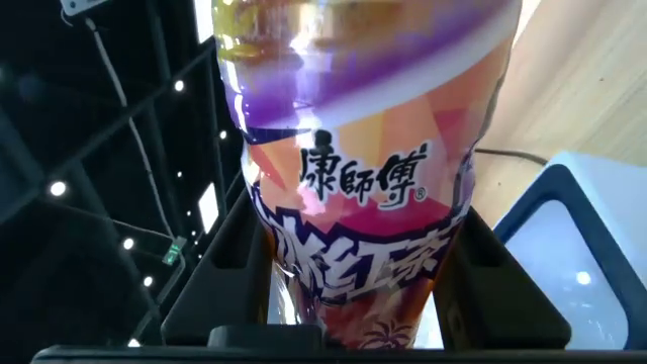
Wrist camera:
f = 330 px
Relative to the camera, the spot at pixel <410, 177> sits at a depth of 0.064 m.
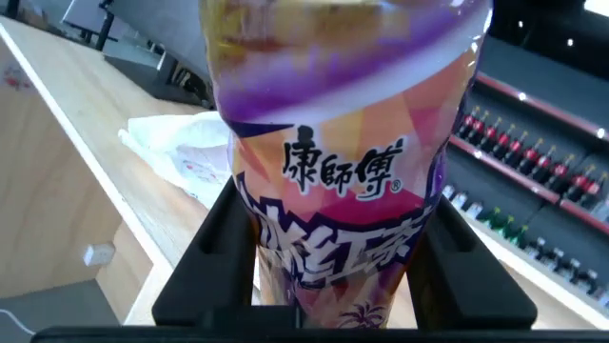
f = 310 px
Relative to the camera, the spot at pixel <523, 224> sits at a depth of 1.757 m.
